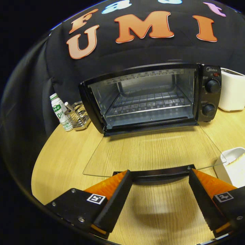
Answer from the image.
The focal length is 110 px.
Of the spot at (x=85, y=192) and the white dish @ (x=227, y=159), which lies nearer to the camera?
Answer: the spot at (x=85, y=192)
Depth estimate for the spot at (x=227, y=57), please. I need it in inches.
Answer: 13.8 in
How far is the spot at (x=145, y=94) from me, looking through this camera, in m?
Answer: 0.418 m
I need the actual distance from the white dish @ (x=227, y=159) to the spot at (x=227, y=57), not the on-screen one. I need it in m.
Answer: 0.782 m
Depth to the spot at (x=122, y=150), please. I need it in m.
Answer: 0.274 m
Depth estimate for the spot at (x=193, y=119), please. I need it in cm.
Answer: 24.2 cm
